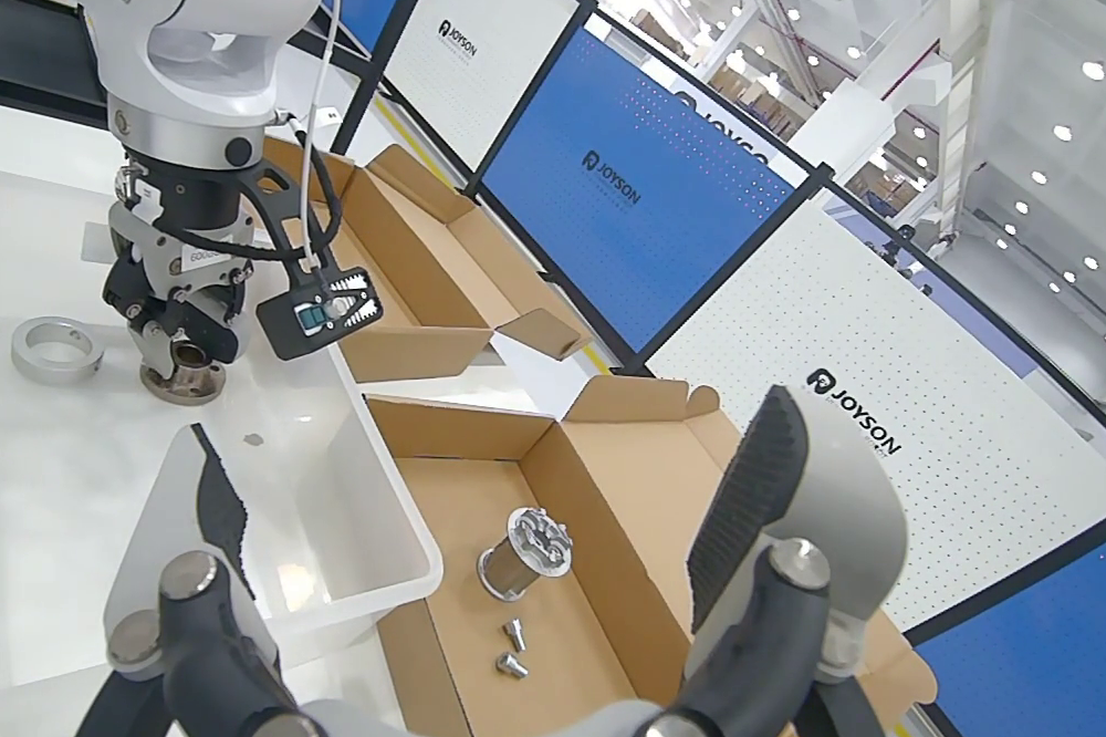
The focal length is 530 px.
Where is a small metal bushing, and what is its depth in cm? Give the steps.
Position in the image: (536, 549)
Edges: (498, 598), (554, 521)
Apparent size = sqrt((554 - 498)^2 + (598 - 521)^2) = 95 px
True size: about 6.7 cm
Distance from the camera = focal length * true size / apparent size = 530 * 6.7 / 95 = 37.4 cm
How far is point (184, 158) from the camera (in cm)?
25.4
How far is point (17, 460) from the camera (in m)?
0.27
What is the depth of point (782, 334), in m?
2.03
